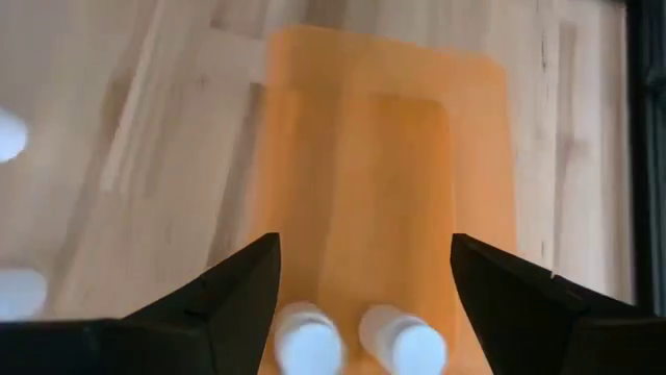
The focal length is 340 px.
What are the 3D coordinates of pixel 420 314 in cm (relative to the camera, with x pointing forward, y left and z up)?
(28.2, -6.9, -10.6)

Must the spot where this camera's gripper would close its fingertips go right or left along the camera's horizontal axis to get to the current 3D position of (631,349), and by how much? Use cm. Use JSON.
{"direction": "right", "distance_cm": 3.2}

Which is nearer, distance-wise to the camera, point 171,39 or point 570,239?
point 171,39

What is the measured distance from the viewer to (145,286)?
240mm

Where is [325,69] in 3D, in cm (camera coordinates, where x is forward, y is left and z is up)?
(30.1, 1.2, 10.6)

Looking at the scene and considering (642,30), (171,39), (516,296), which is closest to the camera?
(516,296)

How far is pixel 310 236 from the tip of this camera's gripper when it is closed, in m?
0.17

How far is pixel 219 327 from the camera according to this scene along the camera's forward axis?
62mm

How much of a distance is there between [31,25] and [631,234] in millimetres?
571

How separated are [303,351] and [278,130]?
0.17 meters

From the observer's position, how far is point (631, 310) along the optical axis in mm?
61

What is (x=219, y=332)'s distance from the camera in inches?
2.44

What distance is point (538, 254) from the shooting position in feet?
1.05

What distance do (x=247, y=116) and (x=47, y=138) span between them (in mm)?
143

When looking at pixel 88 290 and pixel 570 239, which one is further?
pixel 570 239

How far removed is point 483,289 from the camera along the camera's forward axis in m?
0.09

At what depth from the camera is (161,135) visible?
0.26 meters

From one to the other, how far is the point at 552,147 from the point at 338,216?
23.9cm

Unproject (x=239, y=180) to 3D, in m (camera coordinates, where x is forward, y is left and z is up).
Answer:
(0.268, 0.079, 0.006)

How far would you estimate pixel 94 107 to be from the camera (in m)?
0.25

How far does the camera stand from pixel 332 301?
268mm

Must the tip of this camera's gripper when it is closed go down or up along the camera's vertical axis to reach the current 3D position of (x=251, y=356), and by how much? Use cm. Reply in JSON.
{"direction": "down", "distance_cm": 2.1}

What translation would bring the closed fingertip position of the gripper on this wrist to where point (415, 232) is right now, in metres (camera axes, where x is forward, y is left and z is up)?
(0.185, -0.057, -0.020)

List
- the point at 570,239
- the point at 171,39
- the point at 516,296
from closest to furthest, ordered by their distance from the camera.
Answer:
the point at 516,296 → the point at 171,39 → the point at 570,239

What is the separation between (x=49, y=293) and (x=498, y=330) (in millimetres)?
279

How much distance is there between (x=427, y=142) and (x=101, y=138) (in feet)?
0.88

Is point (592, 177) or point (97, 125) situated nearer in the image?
point (97, 125)
